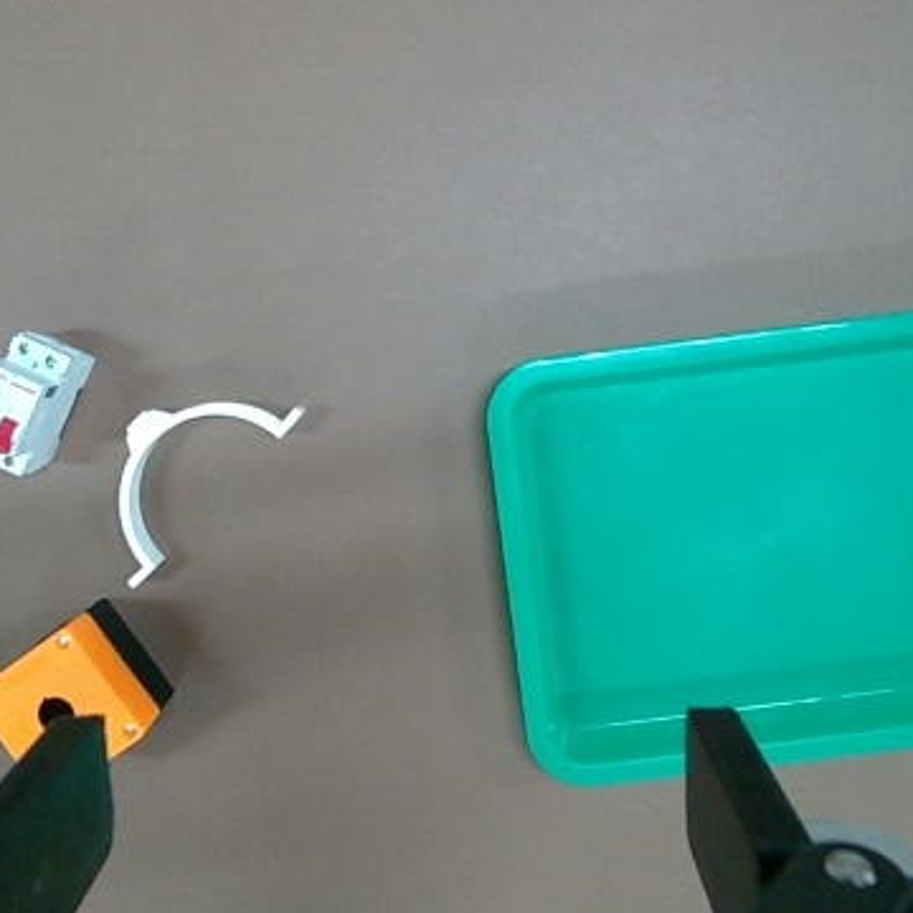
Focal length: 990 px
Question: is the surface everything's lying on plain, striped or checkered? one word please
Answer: plain

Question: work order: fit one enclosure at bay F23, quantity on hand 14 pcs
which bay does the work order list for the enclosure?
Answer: the work order lists bay F23.

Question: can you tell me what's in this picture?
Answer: a gripper's dark fingers are over a grey-brown surface with a green tray, a curved white clip, an orange and black box, and a pale device with a red switch.

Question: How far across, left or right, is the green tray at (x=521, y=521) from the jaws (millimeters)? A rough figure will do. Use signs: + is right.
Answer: 50

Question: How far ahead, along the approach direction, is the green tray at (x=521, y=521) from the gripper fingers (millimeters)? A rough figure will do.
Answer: 423

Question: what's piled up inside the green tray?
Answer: nothing, the tray looks empty.

